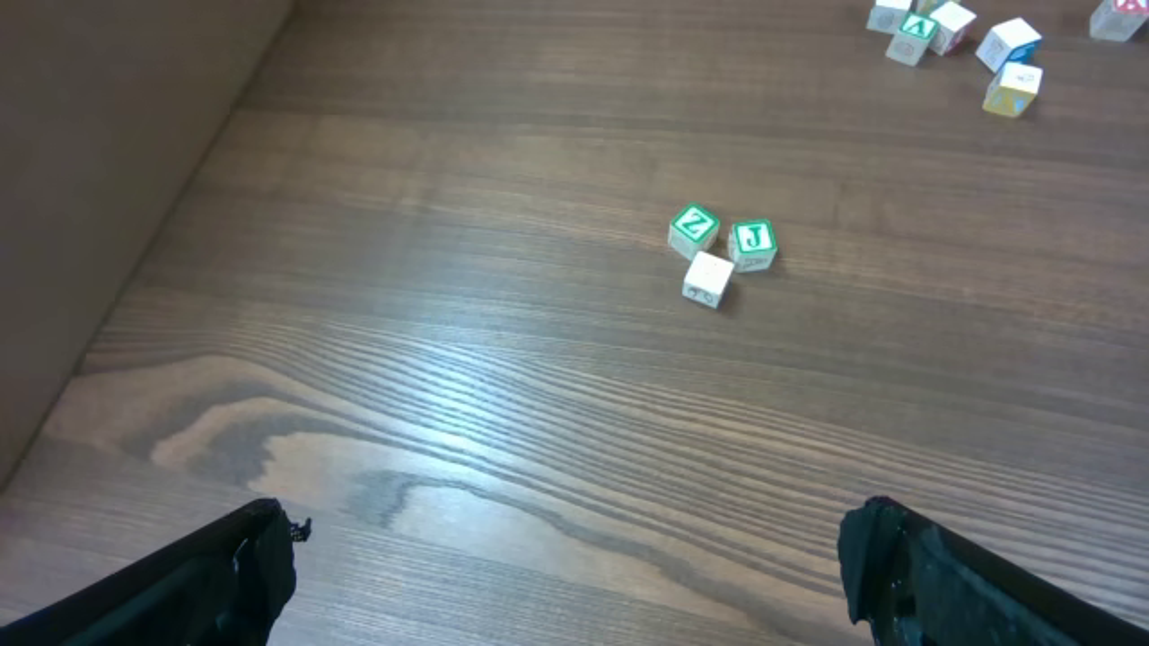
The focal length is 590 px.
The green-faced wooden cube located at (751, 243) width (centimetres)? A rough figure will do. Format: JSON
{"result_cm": 4}
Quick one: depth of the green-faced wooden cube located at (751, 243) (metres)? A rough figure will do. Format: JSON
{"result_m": 0.46}
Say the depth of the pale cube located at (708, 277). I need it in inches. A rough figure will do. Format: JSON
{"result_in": 18}
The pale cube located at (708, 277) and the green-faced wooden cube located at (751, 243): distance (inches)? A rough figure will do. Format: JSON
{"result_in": 2}
